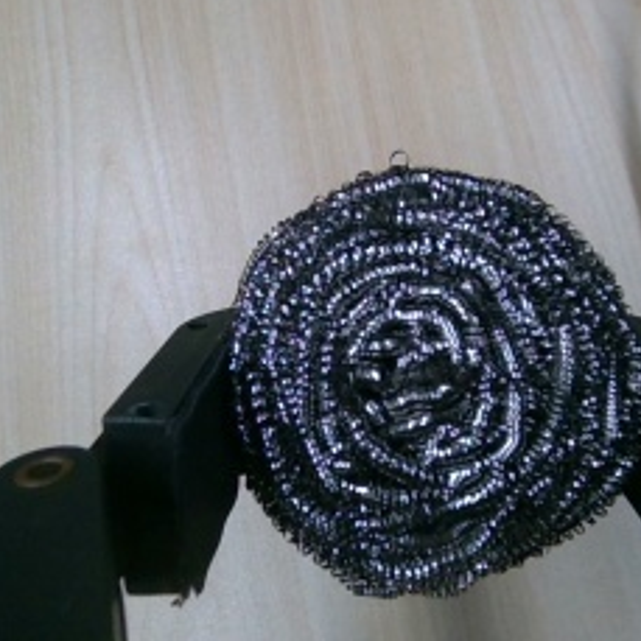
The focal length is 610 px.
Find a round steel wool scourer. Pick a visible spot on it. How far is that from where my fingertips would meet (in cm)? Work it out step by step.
Where the fingertips would meet: pixel (410, 351), depth ~ 11.2 cm
Round steel wool scourer: pixel (440, 359), depth ~ 6.5 cm
Ahead = object depth - fingertip depth = 6.5 - 11.2 = -4.7 cm
Right of the fingertips ~ -0.1 cm
Down from the fingertips ~ -0.3 cm
Distance = sqrt(ahead**2 + right**2 + down**2) = sqrt((-4.7)**2 + (-0.1)**2 + (-0.3)**2) = 4.7 cm
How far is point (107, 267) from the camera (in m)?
0.18
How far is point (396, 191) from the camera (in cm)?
7.0
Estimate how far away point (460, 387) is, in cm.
6.4
